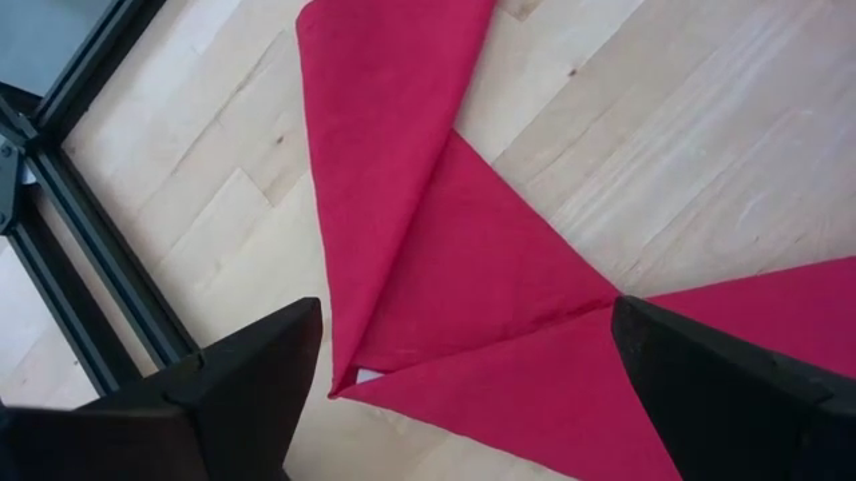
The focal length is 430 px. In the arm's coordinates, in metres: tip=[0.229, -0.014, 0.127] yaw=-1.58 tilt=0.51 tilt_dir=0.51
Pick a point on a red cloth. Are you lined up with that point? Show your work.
Red cloth: pixel (474, 302)
Going straight down, the gripper lands at: (517, 300)
Error right in the image: about -0.025 m
Error up in the image: about -0.001 m
Image right, in the arm's axes = (cos(yaw), sin(yaw)) = (cos(-1.58), sin(-1.58)) = (-0.009, -1.000)
Image up, in the arm's axes = (-sin(yaw), cos(yaw)) = (1.000, -0.009)
Move = error right * image right + error up * image up = -0.025 * (-0.009, -1.000) + (-0.001) * (1.000, -0.009) = (-0.001, 0.025) m
Target = tip + move = (0.229, -0.014) + (-0.001, 0.025) = (0.228, 0.011) m
Length of the move = sqrt((-0.001)^2 + 0.025^2) = 0.025 m
Lined up (within 0.02 m)? 0.025 >= 0.02, so no
